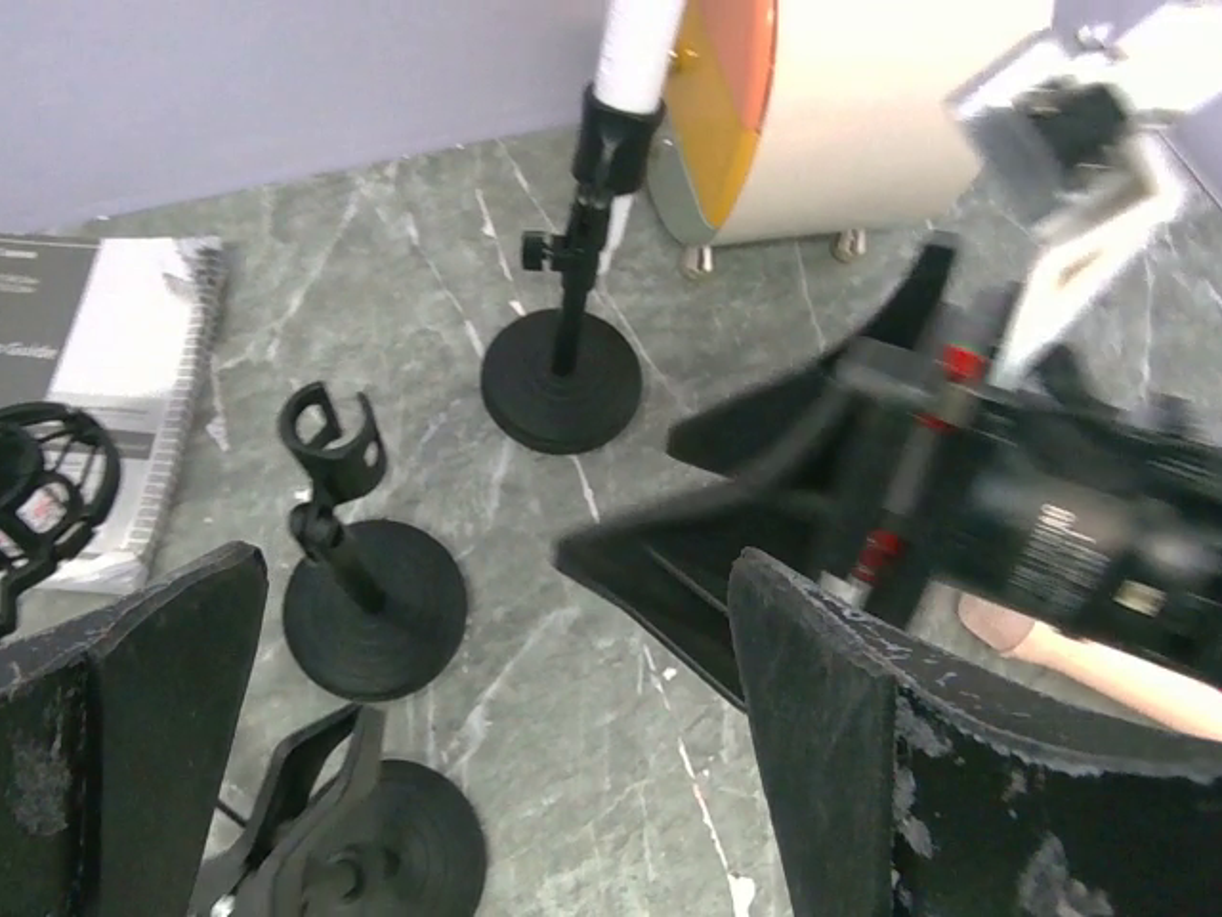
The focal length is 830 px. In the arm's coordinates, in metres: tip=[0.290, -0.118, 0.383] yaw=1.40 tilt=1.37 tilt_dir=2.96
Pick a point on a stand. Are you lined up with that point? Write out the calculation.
Stand: pixel (562, 373)
Going straight down, the gripper lands at: (475, 788)
Error right in the picture ~ 0.048 m
Error up in the picture ~ 0.263 m
Picture right, in the arm's axes = (cos(yaw), sin(yaw)) = (cos(1.40), sin(1.40)) = (0.170, 0.985)
Picture up, in the arm's axes = (-sin(yaw), cos(yaw)) = (-0.985, 0.170)
Move = error right * picture right + error up * picture up = 0.048 * (0.170, 0.985) + 0.263 * (-0.985, 0.170) = (-0.251, 0.092) m
New position = tip + move = (0.290, -0.118) + (-0.251, 0.092) = (0.039, -0.026) m
Length of the move = sqrt((-0.251)**2 + 0.092**2) = 0.267 m
Lined up (within 0.02 m)? 0.267 >= 0.02, so no
